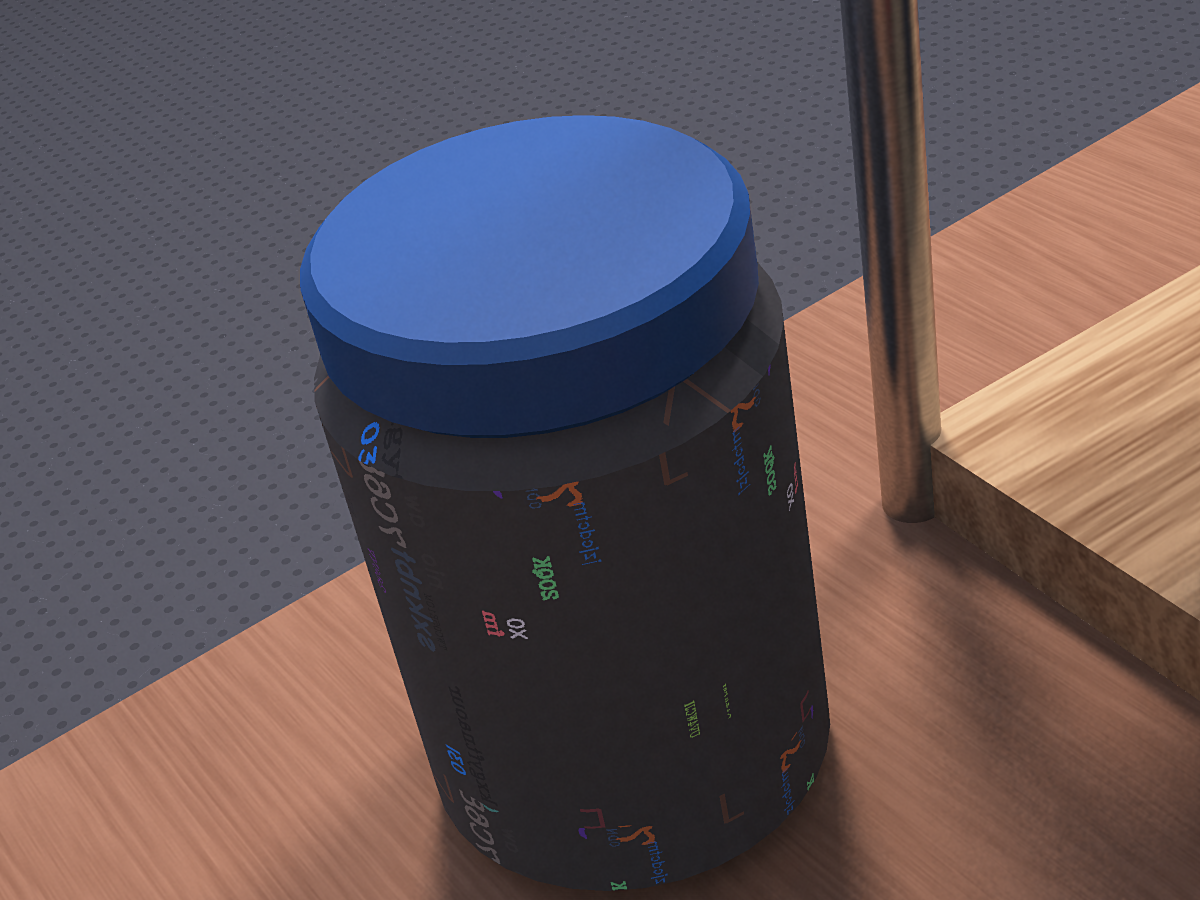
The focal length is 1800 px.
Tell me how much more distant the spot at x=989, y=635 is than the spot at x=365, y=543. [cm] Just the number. 5.9
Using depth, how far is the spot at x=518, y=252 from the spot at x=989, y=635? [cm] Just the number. 12.7
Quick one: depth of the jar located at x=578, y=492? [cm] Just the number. 23.0
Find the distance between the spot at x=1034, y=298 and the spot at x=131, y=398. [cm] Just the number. 128.8
